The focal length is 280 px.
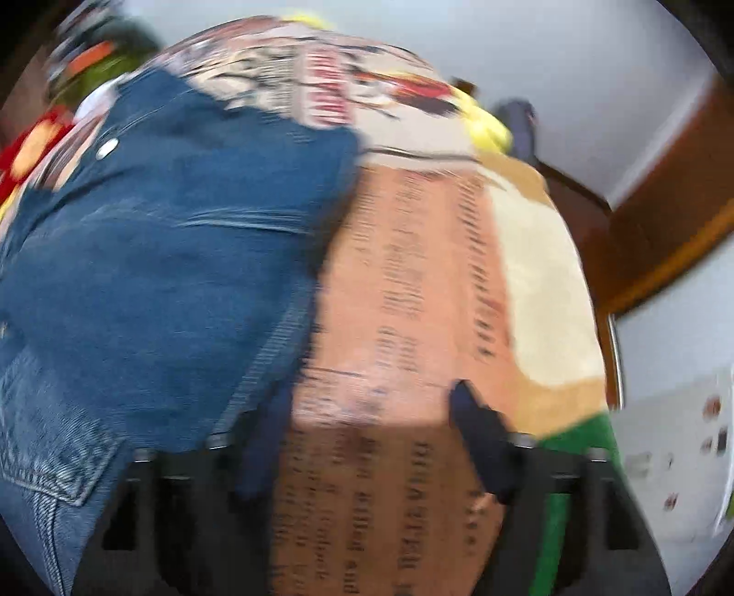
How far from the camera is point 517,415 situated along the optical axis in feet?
0.409

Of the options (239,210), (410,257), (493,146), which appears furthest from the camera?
(493,146)

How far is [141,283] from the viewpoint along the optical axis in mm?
100

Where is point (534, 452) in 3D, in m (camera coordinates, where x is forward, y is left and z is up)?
(0.065, -0.049, -0.043)

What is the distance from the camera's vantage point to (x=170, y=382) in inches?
3.57

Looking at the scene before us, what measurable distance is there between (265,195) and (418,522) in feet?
0.578

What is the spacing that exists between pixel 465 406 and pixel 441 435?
30 mm

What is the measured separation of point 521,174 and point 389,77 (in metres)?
0.226

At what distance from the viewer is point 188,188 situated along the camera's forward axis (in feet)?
0.432

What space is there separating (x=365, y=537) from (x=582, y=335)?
19.3 centimetres

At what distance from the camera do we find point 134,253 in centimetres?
10.2

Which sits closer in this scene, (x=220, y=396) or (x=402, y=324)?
(x=220, y=396)

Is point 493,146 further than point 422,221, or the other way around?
point 493,146

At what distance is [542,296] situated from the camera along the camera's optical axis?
0.546 ft

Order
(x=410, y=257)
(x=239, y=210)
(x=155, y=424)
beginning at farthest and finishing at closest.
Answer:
(x=410, y=257) → (x=239, y=210) → (x=155, y=424)

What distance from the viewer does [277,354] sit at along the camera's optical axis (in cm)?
11.1

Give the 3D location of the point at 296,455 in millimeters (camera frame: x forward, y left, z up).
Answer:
(107, 31, -63)

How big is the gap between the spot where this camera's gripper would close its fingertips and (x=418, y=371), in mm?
23

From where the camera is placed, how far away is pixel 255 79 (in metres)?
0.211

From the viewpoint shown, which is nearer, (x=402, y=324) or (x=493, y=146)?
(x=402, y=324)

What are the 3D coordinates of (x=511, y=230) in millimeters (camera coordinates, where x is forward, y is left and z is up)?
(189, -107, 60)

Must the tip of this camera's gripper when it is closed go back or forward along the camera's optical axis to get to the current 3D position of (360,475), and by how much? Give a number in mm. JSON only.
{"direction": "back", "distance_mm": 23}

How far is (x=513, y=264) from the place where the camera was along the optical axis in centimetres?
17.1

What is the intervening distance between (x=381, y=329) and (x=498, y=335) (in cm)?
6.5

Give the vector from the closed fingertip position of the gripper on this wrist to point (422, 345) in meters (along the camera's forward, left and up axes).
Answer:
(0.008, -0.025, 0.019)

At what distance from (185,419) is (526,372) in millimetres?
168

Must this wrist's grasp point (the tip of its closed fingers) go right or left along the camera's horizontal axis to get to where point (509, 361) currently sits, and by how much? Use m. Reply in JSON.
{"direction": "right", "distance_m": 0.074}
